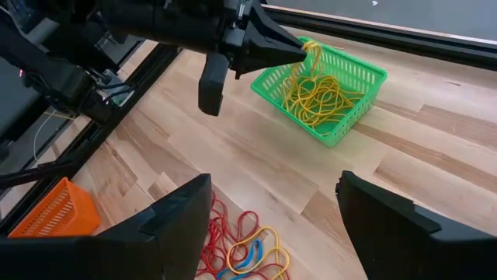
Input: how much do i slide the jaws over and up or down so they're lined up on the green basket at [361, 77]
Reply in plain English.
Output: 13.2 cm right and 1.7 cm up to line up with the green basket.
Input: The green basket — how far ahead of the fingertips along the approach axis? Tell me briefly.
Output: Approx. 24.4 cm.
